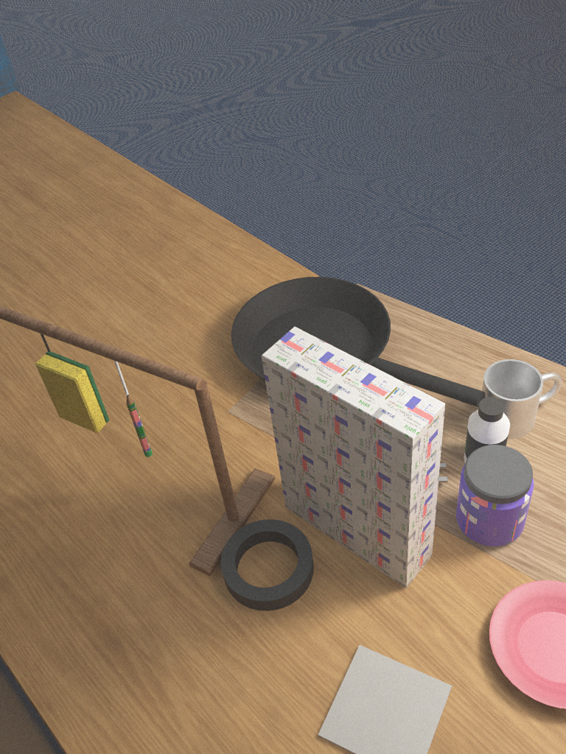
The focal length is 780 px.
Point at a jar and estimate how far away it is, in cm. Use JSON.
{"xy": [494, 495], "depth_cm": 86.5}
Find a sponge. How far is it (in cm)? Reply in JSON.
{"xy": [73, 391], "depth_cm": 91.3}
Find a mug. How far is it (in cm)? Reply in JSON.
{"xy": [519, 386], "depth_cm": 106.7}
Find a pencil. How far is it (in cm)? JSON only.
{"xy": [138, 426], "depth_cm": 94.1}
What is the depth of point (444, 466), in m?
1.008
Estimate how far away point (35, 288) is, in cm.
137.0
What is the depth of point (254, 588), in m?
0.902
